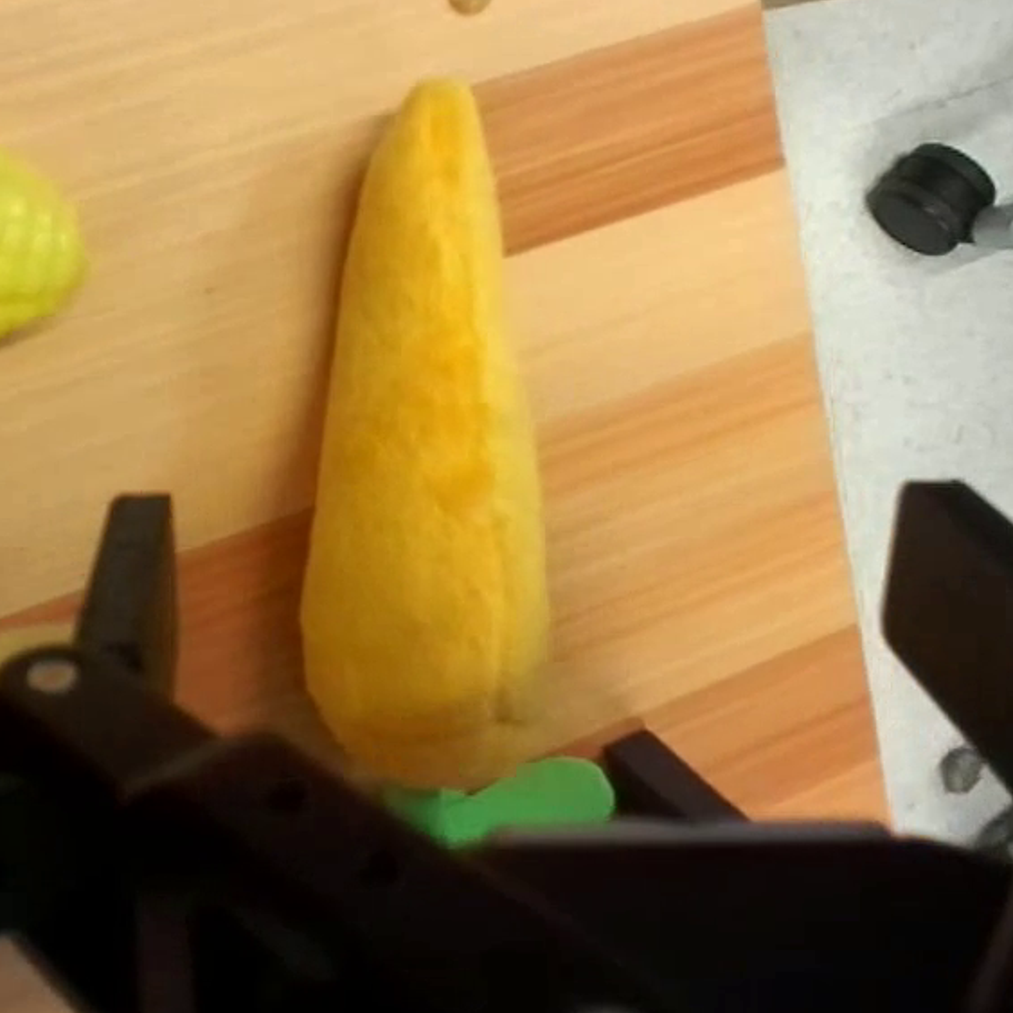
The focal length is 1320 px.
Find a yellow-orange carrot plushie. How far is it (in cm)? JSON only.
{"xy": [423, 607], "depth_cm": 19.0}
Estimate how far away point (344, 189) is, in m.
0.21
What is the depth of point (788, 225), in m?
0.23
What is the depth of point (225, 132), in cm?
20.3
